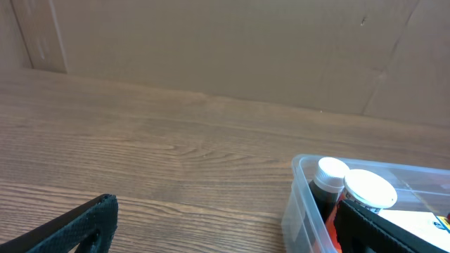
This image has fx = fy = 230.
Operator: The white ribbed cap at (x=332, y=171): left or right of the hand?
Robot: The white ribbed cap at (x=332, y=171)? right.
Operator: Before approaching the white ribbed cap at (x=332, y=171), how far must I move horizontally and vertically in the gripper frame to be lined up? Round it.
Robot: Go 10 centimeters right and 6 centimeters down.
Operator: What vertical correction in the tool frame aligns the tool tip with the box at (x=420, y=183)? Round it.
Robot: Move 11 centimeters down.
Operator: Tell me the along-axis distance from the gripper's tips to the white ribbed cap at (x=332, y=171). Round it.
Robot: Estimated 10 centimeters.
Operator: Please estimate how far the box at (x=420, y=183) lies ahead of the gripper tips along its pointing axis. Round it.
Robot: Looks like 14 centimeters.
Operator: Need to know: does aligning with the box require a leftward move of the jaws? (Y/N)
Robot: N
